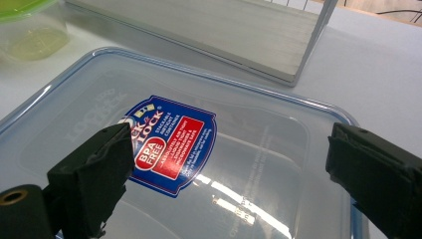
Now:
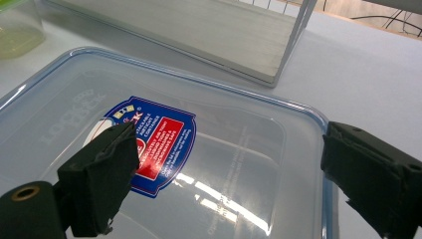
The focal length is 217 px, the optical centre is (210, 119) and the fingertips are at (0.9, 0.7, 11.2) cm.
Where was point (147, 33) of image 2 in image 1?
[166, 33]
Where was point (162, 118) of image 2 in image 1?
[182, 117]
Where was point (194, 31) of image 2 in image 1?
[212, 30]
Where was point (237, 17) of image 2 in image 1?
[255, 15]
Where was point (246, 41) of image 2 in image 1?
[265, 39]
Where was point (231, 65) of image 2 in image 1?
[249, 64]
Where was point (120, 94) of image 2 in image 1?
[141, 93]
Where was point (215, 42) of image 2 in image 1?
[233, 40]
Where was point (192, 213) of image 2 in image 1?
[213, 214]
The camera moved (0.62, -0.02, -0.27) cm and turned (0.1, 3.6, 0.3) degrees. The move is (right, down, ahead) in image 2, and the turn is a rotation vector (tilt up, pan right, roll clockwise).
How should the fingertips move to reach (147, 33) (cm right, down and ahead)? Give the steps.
Match in image 1: (166, 33)
Lens distortion: small
With the camera's turn undone = (166, 33) rotated by (-0.1, -3.6, -0.3) degrees = (151, 32)
Disparity in x = 151 - 147 = 4 px, too small to triangulate
Depth ≈ 28.8 cm
Right of the camera = (x - centre x) · depth / focal length = (147 - 210) · 28.8 / 217 = -8.4 cm
Down from the camera = (y - centre y) · depth / focal length = (33 - 119) · 28.8 / 217 = -11.4 cm
From the fingertips = (right, down, depth) - fingertips = (-8.4, -11.4, 28.8) - (0.9, 0.7, 11.2) = (-9.3, -12.1, 17.6) cm
Would the fingertips close on that exact spot? no
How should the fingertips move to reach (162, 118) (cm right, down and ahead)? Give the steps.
Match in image 1: (182, 117)
Lens distortion: small
With the camera's turn undone = (182, 117) rotated by (-0.1, -3.6, -0.3) degrees = (168, 118)
Disparity in x = 168 - 162 = 6 px, too small to triangulate
Depth ≈ 21.4 cm
Right of the camera = (x - centre x) · depth / focal length = (162 - 210) · 21.4 / 217 = -4.7 cm
Down from the camera = (y - centre y) · depth / focal length = (118 - 119) · 21.4 / 217 = -0.1 cm
From the fingertips = (right, down, depth) - fingertips = (-4.7, -0.1, 21.4) - (0.9, 0.7, 11.2) = (-5.6, -0.8, 10.2) cm
Would the fingertips close on that exact spot? no
